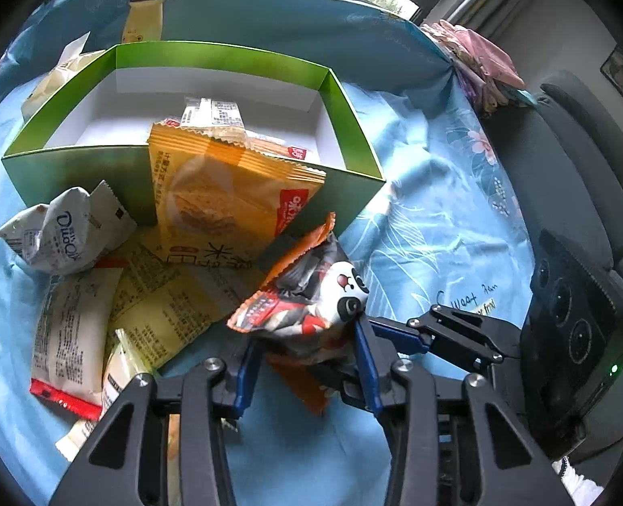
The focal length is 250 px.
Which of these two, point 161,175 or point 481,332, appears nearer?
point 161,175

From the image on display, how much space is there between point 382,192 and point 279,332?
0.678ft

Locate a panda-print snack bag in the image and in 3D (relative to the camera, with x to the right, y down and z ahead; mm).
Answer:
(311, 298), at (0, 18, 98)

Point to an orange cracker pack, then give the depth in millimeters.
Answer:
[230,194], 103 millimeters

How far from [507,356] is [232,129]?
247 millimetres

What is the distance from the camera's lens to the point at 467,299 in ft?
0.781

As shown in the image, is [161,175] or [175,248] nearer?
[161,175]

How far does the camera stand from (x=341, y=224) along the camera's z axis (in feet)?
0.604

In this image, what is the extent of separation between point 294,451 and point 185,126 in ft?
0.759

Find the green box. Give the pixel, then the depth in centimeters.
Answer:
(342, 100), 20.4 centimeters

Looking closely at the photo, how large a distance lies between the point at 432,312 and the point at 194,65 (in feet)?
1.108

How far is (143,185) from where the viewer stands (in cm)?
11.5

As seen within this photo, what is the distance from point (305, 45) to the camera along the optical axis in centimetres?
35.9

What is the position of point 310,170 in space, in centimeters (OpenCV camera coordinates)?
(0.0, -4.1, 11.8)

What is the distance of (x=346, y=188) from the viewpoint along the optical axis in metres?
0.148

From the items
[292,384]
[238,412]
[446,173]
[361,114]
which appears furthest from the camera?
[446,173]

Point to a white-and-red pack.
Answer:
(69, 343)

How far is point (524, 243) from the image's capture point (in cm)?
45.6

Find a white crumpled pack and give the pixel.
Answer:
(65, 234)

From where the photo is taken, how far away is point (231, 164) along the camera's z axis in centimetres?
9.7

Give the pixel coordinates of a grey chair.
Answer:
[573,152]

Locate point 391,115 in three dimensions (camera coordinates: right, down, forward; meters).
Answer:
(0.139, -0.239, 0.366)

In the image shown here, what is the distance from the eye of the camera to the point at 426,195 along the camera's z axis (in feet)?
0.995
